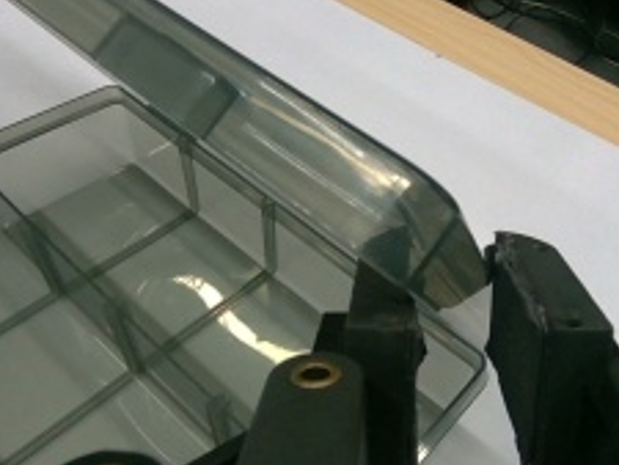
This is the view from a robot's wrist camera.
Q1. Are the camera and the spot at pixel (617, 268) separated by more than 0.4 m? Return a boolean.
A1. false

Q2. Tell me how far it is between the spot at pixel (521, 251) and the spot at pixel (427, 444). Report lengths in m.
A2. 0.090

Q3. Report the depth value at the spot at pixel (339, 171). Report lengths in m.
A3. 0.093

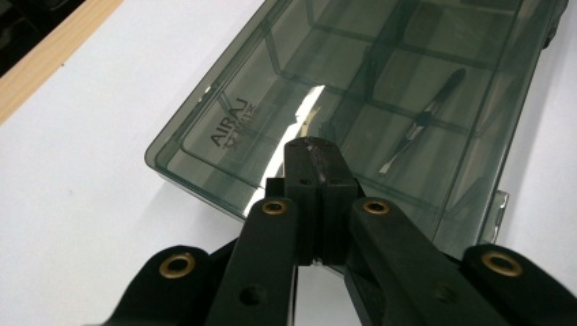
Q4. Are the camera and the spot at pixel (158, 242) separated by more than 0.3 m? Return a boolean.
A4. false

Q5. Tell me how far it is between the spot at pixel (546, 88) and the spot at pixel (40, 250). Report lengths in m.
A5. 0.306

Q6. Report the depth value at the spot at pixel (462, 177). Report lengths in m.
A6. 0.148

